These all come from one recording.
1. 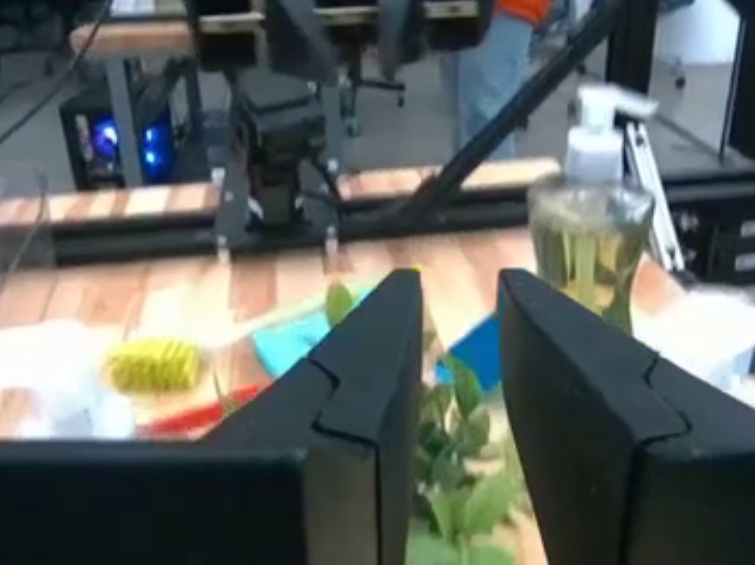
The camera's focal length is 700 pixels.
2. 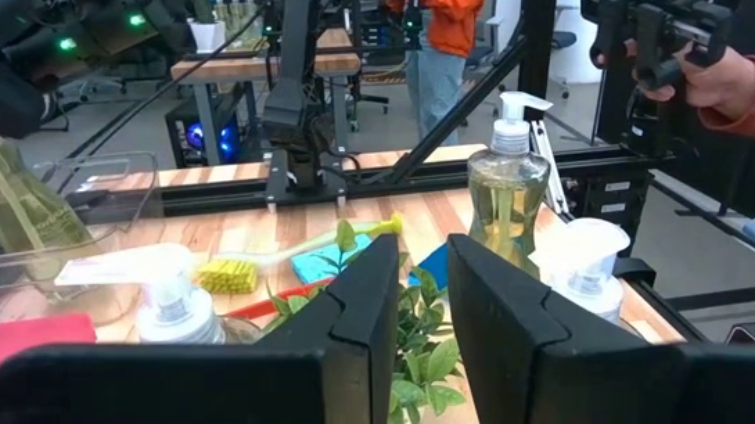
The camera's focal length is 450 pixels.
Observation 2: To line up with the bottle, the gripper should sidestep right.
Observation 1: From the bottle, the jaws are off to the left as seen in the photo.
